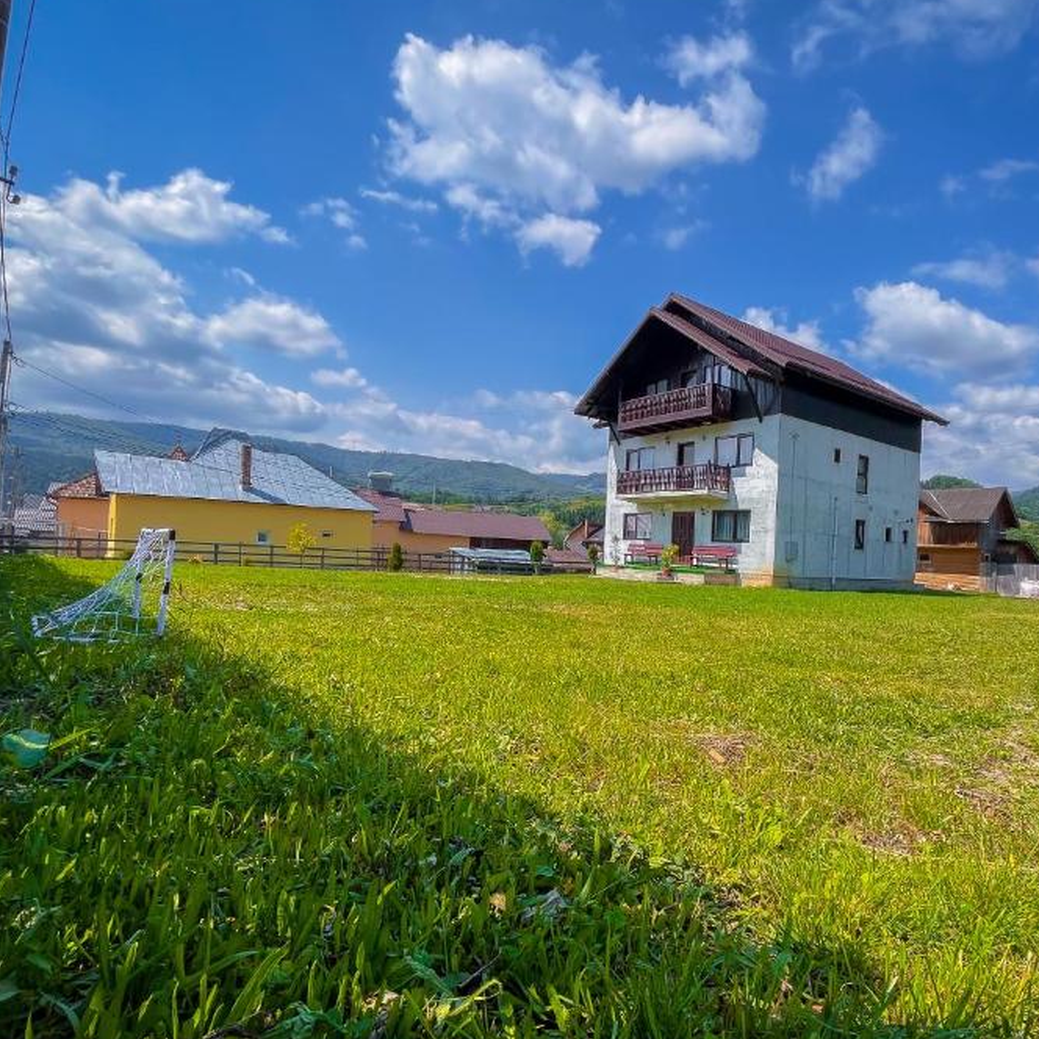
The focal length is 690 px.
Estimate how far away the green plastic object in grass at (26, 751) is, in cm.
246.5
